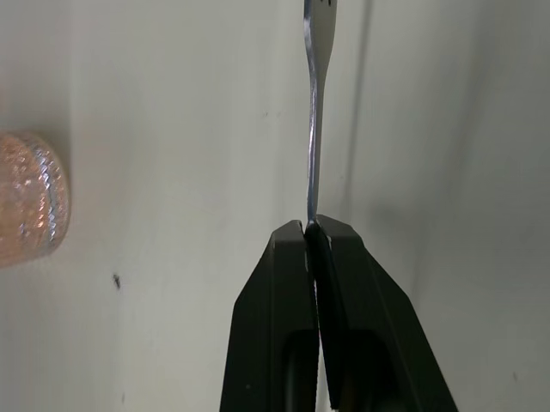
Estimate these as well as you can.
the spot at column 217, row 229 minus the spot at column 455, row 115 depth	3.6 cm.
3D distance between the spot at column 397, row 62 and the spot at column 443, row 44	1.4 cm.
dist the spot at column 217, row 229 to the spot at column 455, row 115	9.9 cm.
measured distance the spot at column 97, row 245 to the spot at column 353, row 20	15.7 cm.
nearer of the spot at column 353, row 20 and the spot at column 97, row 245	The spot at column 353, row 20.
